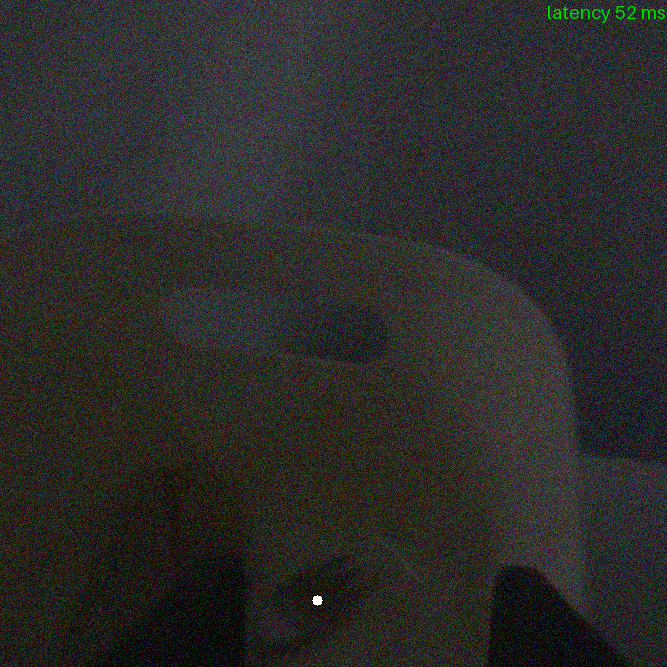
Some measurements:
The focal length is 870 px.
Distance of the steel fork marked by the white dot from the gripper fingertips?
Approximately 23.7 centimetres.

